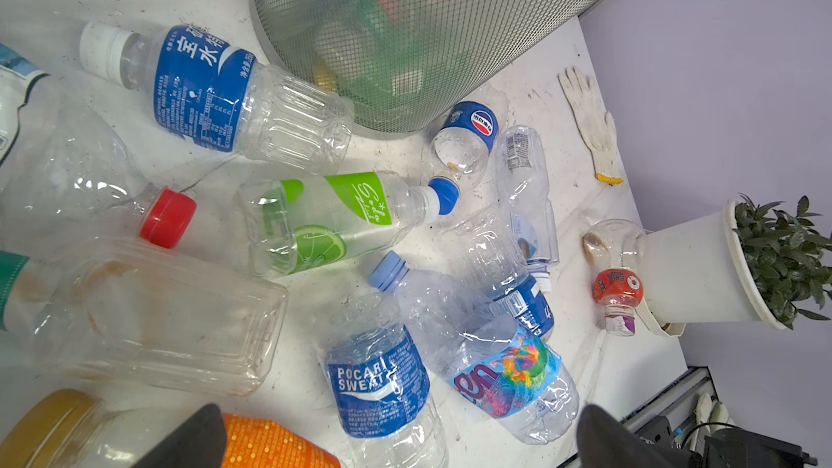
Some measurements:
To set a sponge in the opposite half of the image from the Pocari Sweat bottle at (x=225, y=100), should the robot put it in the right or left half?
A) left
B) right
B) right
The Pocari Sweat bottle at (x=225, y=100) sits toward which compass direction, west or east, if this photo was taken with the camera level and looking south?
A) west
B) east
B) east
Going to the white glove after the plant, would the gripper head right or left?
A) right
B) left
B) left
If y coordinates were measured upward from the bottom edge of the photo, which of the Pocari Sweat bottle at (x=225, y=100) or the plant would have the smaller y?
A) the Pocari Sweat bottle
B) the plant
B) the plant
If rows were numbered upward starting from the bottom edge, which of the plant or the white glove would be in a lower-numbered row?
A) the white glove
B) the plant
B) the plant
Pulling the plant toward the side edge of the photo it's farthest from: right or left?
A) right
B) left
B) left
